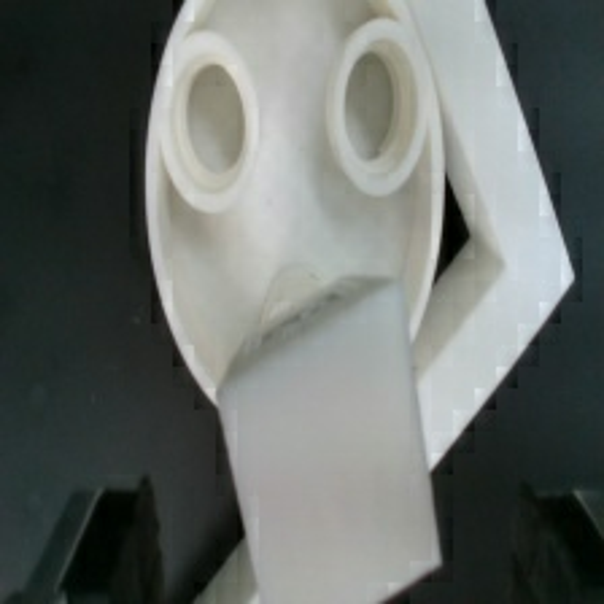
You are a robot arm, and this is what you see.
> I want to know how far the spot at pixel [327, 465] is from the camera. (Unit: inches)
3.1
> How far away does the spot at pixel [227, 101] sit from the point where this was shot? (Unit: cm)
15.8
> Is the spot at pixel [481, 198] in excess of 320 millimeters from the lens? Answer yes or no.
No
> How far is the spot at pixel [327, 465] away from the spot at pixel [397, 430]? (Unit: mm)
13
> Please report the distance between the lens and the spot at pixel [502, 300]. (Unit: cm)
15.5
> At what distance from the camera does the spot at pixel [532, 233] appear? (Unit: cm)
15.2
